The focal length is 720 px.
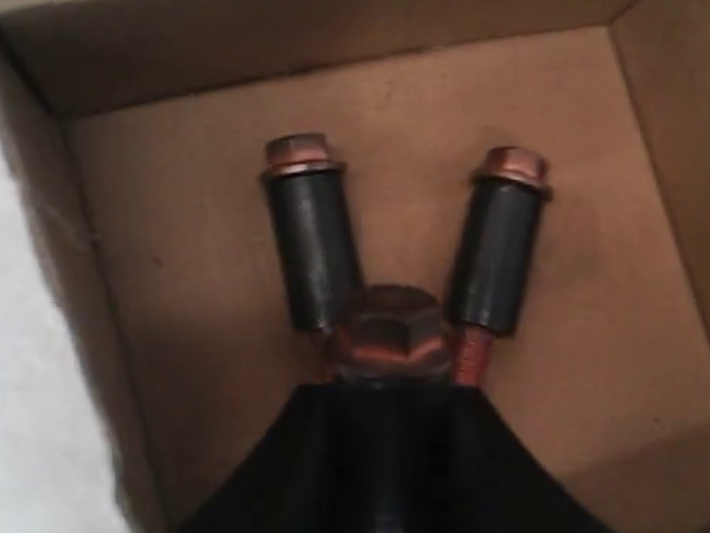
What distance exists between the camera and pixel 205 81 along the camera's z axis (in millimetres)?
175

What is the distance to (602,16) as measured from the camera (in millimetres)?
198

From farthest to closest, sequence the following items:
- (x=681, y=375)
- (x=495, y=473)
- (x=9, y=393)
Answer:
(x=681, y=375) → (x=9, y=393) → (x=495, y=473)

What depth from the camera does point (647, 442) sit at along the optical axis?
0.191m

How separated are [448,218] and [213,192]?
0.198ft

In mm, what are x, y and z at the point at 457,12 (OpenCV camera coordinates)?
(25, -61, 172)

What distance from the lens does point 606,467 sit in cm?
18.7

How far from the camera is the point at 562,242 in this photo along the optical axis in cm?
19.9

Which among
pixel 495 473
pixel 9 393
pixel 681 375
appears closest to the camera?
pixel 495 473

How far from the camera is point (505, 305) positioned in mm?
166

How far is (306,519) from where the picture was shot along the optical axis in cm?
8.5

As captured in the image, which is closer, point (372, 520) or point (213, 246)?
point (372, 520)

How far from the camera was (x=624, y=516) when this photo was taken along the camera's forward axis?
7.32 inches

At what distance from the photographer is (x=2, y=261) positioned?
0.167 meters

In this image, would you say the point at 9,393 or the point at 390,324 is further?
the point at 9,393

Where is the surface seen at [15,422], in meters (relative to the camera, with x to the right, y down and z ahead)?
(-0.073, 0.034, 0.162)

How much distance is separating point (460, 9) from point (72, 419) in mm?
129

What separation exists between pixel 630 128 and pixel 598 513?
0.346 feet

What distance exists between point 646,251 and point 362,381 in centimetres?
13.0

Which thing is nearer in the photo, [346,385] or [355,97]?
[346,385]

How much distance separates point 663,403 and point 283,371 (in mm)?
104

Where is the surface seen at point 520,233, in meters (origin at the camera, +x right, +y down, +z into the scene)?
(0.039, -0.008, 0.170)

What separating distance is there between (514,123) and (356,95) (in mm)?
45
